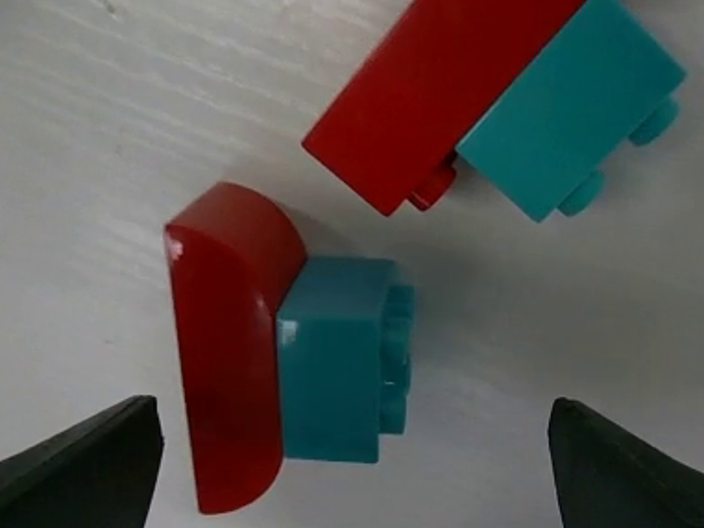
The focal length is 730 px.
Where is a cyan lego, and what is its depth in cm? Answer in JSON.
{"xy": [599, 87], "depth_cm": 11.0}
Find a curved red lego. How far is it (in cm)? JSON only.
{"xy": [235, 246], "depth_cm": 12.8}
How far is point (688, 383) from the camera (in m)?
0.163
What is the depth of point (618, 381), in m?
0.164
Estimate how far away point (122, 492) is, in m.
0.130
